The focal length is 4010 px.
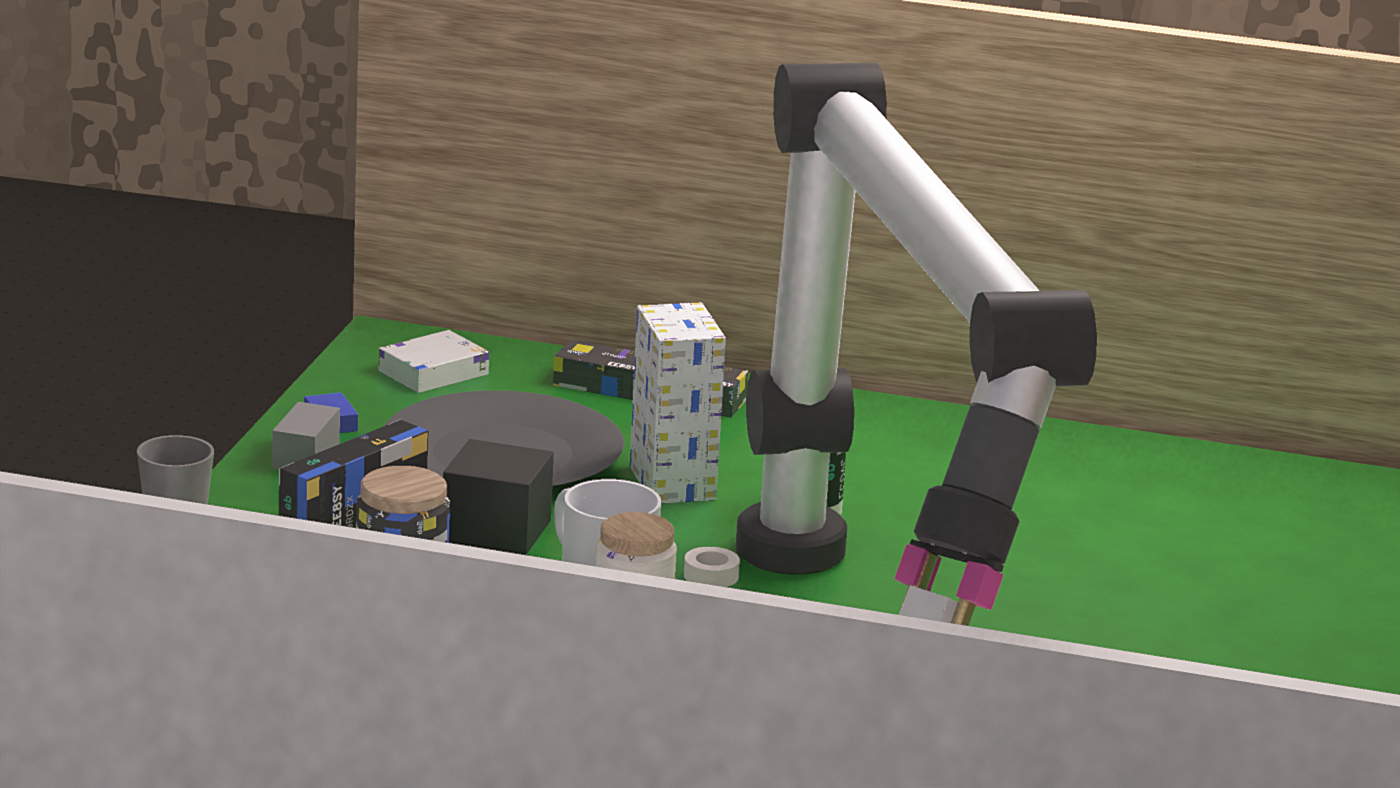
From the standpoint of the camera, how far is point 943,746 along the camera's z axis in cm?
329.6

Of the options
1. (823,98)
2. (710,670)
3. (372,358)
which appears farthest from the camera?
(372,358)

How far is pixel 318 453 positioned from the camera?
153.15 inches

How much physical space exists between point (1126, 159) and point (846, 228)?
52.3 cm

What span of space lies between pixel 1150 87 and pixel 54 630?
132.5 centimetres

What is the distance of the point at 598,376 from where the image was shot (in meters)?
4.265

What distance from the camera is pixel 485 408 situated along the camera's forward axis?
4.193 m

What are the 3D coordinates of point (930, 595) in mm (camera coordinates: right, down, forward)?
(193, 169, 3360)

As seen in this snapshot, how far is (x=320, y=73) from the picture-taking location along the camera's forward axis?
673.3 cm

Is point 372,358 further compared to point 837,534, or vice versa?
point 372,358

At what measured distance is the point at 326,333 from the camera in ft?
20.838

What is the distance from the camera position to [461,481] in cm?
388.3

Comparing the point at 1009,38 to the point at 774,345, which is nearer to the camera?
the point at 774,345

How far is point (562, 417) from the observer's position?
164.58 inches

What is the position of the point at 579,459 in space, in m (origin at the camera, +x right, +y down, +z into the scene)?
(-0.123, 0.067, 4.096)

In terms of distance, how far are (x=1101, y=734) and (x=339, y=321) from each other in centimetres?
329.5

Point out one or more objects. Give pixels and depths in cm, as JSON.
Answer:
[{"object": "box", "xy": [433, 361], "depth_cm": 426.1}, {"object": "block", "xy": [305, 433], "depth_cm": 403.5}]

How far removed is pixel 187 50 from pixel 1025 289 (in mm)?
3576
